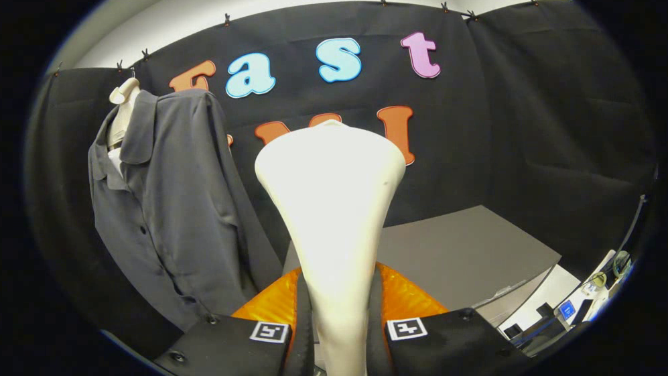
How far off is the spot at (x=311, y=52) from whoever took this picture? I need it in inches. Roughly is fine.
Answer:
32 inches.
Which is more close to camera, the spot at (x=437, y=139) or the spot at (x=392, y=322)?
Answer:
The spot at (x=392, y=322).
Estimate how far from the lens the spot at (x=390, y=83) is. I need it in inches. Roughly is fine.
Answer:
35 inches.
